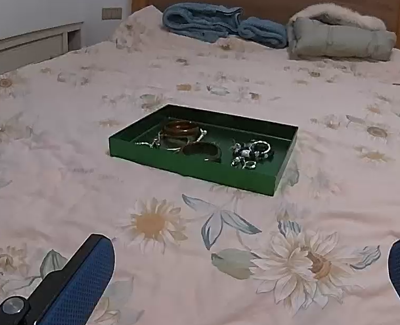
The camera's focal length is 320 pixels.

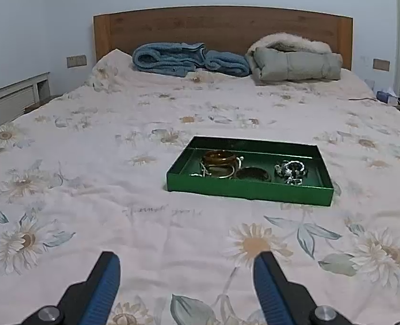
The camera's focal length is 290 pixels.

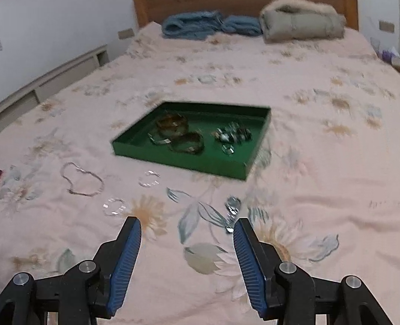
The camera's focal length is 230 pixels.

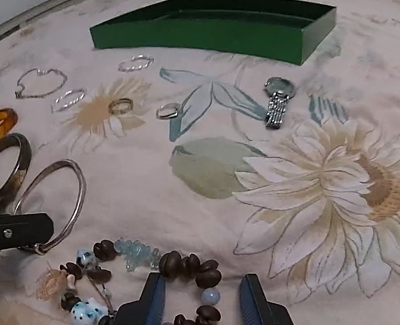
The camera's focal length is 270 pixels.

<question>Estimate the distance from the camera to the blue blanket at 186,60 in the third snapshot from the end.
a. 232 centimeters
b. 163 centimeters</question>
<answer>b</answer>
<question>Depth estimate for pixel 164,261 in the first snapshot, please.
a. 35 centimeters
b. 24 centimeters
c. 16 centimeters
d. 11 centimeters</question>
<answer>a</answer>
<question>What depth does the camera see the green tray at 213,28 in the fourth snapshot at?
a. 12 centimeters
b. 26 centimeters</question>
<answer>b</answer>
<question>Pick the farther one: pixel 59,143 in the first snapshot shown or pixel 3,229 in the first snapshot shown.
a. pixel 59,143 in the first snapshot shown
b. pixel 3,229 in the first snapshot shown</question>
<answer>a</answer>
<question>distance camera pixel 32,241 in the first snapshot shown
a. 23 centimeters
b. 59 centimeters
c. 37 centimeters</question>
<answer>c</answer>
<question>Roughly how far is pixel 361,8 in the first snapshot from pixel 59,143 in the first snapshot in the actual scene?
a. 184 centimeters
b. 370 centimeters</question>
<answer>a</answer>
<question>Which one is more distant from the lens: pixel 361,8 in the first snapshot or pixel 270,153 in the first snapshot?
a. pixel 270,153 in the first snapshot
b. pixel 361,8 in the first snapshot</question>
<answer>b</answer>
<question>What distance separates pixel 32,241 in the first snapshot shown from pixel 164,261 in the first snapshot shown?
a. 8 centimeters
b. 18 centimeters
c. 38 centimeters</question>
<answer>b</answer>
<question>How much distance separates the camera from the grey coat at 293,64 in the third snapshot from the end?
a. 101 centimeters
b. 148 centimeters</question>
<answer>b</answer>
